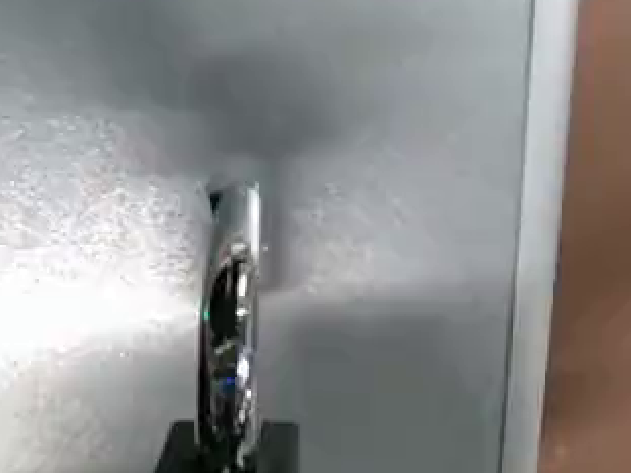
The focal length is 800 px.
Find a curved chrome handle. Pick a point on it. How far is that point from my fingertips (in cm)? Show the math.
Where the fingertips would meet: pixel (237, 465), depth: about 15.6 cm
Curved chrome handle: pixel (227, 310), depth: about 14.0 cm
Forward = object depth - fingertip depth = 14.0 - 15.6 = -1.6 cm
Right of the fingertips: about -0.1 cm
Down from the fingertips: about -3.3 cm
Distance = sqrt(forward^2 + right^2 + down^2) = sqrt((-1.6)^2 + (-0.1)^2 + (-3.3)^2) = 3.7 cm
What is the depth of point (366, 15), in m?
0.16
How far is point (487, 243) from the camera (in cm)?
18.1
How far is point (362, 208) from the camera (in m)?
0.17
